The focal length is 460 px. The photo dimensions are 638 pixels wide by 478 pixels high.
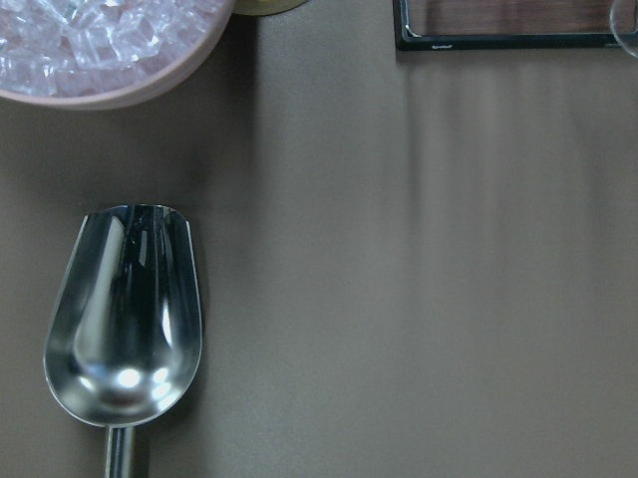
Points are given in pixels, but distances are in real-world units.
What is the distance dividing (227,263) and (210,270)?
0.043ft

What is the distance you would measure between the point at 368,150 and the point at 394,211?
0.166ft

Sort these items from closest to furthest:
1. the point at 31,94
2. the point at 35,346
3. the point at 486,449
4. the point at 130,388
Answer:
1. the point at 31,94
2. the point at 130,388
3. the point at 35,346
4. the point at 486,449

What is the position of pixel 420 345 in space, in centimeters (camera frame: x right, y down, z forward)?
(7.7, 8.3, 35.3)

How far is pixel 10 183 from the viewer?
0.325m

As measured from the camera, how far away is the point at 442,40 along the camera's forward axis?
1.165ft

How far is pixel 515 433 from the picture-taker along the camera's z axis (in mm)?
359

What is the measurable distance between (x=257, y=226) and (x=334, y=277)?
0.226 ft

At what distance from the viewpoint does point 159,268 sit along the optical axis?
315mm

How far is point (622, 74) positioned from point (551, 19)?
0.247 ft

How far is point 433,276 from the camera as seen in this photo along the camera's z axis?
1.167 feet

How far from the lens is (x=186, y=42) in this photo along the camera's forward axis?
10.46 inches

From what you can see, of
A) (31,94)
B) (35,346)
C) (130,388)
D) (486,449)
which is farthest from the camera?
(486,449)

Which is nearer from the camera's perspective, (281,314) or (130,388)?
(130,388)

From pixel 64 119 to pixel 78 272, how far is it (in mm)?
114

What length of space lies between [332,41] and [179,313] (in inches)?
9.07

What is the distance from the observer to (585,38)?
0.368m

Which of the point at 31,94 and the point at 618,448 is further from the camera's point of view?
the point at 618,448

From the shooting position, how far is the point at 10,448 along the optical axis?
32.0cm

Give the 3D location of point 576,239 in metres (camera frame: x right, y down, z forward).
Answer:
(0.205, 0.002, 0.369)

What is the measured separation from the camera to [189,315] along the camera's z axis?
316mm

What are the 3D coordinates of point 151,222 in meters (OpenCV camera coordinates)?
(-0.118, -0.010, 0.321)
